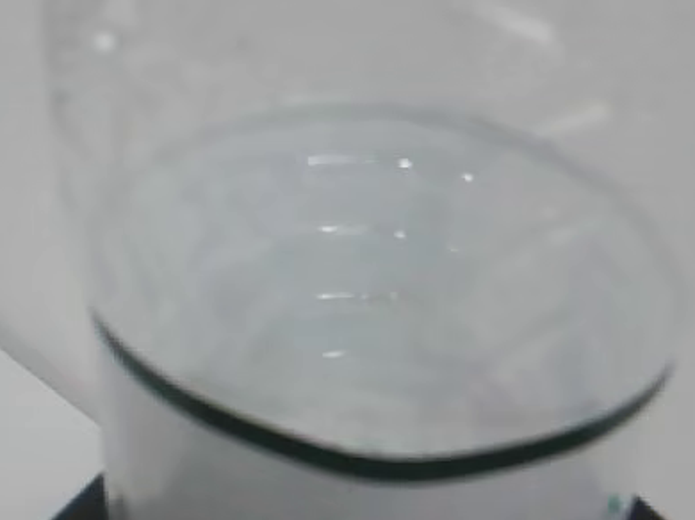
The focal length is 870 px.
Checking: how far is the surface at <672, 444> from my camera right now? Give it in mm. About 391mm from the camera.
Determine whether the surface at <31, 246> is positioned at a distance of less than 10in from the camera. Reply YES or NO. NO.
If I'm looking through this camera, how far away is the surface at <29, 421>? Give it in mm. Roughly 561mm.
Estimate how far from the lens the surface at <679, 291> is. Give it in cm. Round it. I'd say 37cm.
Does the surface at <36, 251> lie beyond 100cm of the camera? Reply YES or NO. NO.
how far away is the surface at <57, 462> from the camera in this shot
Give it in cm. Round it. The surface at <57, 462> sits about 54cm away.
